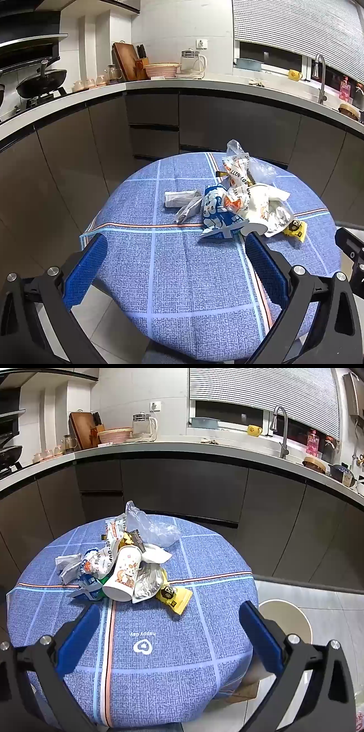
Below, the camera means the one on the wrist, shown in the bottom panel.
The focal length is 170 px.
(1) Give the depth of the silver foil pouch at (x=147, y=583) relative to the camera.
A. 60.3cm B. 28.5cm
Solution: B. 28.5cm
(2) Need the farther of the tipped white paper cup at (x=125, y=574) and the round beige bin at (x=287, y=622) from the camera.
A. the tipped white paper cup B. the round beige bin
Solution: B. the round beige bin
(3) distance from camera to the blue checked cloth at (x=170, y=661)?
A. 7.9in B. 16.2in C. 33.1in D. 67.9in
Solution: A. 7.9in
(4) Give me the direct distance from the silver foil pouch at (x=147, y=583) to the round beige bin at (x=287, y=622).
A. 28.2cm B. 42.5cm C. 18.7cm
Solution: B. 42.5cm
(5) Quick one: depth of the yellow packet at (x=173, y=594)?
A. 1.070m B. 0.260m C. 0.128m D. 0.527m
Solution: B. 0.260m
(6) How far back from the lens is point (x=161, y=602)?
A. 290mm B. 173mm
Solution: A. 290mm
